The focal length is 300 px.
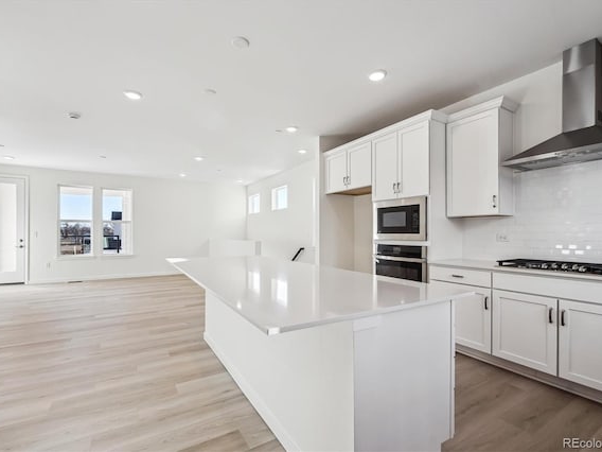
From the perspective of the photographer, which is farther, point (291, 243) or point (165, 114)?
point (291, 243)

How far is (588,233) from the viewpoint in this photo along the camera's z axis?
7.70 ft

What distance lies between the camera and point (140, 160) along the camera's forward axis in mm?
5651

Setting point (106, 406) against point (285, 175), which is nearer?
point (106, 406)

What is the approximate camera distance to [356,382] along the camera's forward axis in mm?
1166

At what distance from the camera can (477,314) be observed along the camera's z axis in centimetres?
261

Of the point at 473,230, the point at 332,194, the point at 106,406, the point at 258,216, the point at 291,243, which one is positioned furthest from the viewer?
the point at 258,216

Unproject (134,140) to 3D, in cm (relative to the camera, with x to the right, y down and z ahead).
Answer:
(-252, -128, 439)

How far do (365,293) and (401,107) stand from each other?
2.58 metres

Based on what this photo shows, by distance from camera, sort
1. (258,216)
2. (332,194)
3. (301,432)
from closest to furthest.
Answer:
1. (301,432)
2. (332,194)
3. (258,216)

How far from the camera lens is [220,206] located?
27.4ft

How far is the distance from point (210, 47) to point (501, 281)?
9.48 ft

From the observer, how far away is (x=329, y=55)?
230 cm

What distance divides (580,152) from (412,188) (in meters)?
1.24

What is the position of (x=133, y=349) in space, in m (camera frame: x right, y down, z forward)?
(-1.68, 1.23, 2.92)

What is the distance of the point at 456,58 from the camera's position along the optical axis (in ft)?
7.75

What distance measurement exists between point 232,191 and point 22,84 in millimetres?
5937

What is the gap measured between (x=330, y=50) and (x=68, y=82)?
2337 millimetres

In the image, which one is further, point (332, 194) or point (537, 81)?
point (332, 194)

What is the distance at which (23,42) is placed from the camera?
6.67ft

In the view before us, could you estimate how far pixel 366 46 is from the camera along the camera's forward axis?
2.18 m

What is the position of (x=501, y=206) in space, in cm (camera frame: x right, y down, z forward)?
(175, -17, 265)

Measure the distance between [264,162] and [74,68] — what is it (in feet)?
11.9
